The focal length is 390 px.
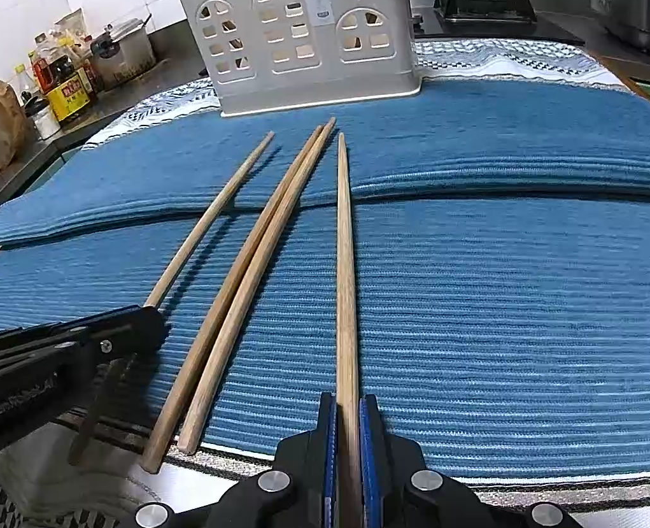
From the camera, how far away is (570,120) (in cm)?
23.2

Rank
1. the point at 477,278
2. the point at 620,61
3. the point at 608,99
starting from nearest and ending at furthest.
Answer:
1. the point at 477,278
2. the point at 608,99
3. the point at 620,61

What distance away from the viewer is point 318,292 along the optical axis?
17.2 cm

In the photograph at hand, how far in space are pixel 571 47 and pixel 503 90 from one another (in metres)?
0.225

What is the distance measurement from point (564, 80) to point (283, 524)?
0.404m

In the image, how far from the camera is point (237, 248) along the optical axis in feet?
0.687

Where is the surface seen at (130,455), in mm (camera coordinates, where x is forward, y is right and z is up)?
(131, -81, -75)

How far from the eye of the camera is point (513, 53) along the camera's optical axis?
36.4cm

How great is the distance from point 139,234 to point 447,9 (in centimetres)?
79.0

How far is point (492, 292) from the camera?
0.151 metres

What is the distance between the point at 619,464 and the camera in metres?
0.087

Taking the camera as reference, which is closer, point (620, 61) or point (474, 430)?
point (474, 430)

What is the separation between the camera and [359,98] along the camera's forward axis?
1.025ft

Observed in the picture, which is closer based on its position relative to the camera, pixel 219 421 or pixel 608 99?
pixel 219 421

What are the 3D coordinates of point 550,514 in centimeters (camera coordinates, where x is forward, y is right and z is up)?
(5.7, 4.5, -4.9)

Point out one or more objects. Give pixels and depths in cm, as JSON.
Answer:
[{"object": "pot", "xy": [121, 53], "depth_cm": 92.7}]

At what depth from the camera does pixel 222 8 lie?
0.275 m
